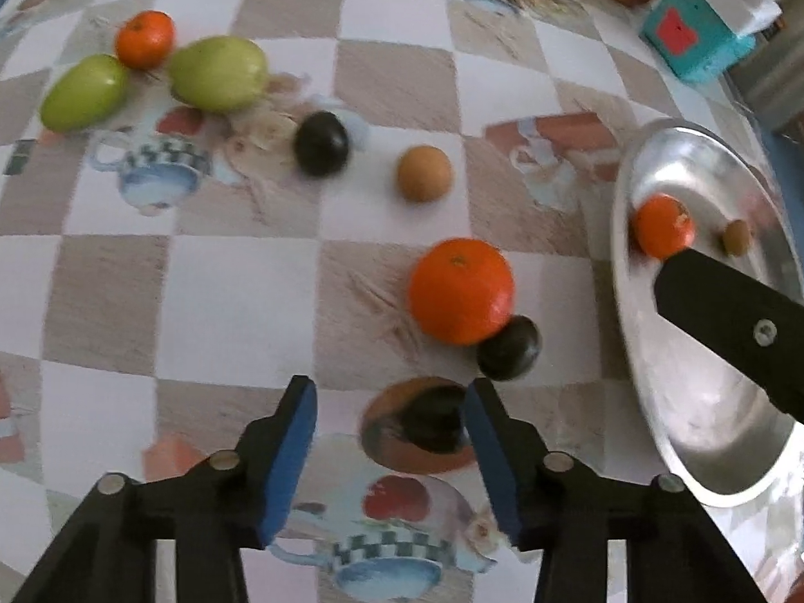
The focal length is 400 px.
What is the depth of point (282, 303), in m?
0.157
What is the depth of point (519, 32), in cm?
22.2
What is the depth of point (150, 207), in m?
0.159
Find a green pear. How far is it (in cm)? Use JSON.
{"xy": [217, 73], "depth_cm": 14.8}
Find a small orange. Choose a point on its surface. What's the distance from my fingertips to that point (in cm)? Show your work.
Where the fingertips would meet: pixel (385, 385), depth: about 13.1 cm
Small orange: pixel (461, 285), depth: about 13.5 cm
Ahead = object depth - fingertip depth = 13.5 - 13.1 = 0.4 cm
Right of the fingertips: about 2.6 cm
Down from the fingertips: about -3.3 cm
Distance = sqrt(ahead^2 + right^2 + down^2) = sqrt(0.4^2 + 2.6^2 + (-3.3)^2) = 4.2 cm
